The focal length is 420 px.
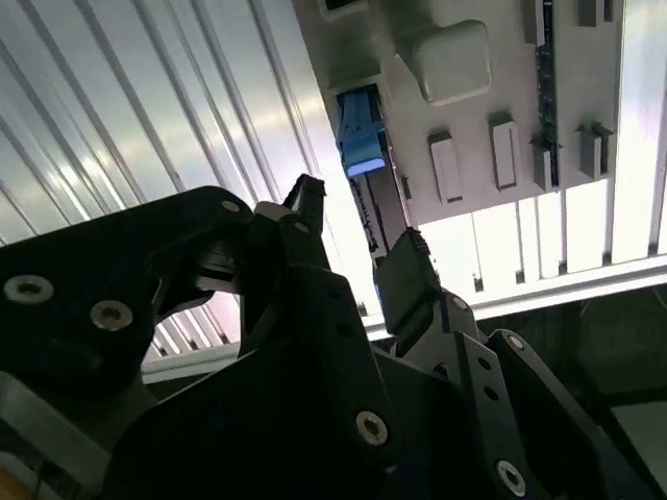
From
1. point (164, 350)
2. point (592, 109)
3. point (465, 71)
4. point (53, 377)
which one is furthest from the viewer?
point (164, 350)

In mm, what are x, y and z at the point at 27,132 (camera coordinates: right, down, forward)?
(-259, -99, 349)

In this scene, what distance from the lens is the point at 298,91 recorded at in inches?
12.67

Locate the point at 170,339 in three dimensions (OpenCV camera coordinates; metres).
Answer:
(-0.185, 0.104, 0.473)

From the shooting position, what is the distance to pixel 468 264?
400 millimetres

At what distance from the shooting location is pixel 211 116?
33.5 centimetres

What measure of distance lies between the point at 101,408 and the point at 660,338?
6.643 ft

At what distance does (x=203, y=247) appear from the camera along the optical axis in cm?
9.8

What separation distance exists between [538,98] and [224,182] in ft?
0.861

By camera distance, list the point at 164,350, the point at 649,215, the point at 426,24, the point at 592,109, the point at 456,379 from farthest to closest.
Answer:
the point at 164,350, the point at 649,215, the point at 592,109, the point at 426,24, the point at 456,379

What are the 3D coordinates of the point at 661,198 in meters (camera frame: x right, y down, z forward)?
(0.287, -0.043, 0.355)

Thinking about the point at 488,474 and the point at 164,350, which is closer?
the point at 488,474

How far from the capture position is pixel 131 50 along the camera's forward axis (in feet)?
1.020

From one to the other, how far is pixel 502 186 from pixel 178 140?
0.272 metres

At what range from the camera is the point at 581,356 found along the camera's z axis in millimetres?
1642

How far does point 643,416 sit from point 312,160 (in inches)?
80.44

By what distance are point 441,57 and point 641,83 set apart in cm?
23.6

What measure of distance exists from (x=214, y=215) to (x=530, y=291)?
0.389m

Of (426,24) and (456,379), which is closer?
(456,379)

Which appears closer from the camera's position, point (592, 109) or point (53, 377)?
point (53, 377)

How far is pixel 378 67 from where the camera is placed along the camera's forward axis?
0.300 m

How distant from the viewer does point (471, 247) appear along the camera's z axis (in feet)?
1.280

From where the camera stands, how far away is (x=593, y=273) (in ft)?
1.304
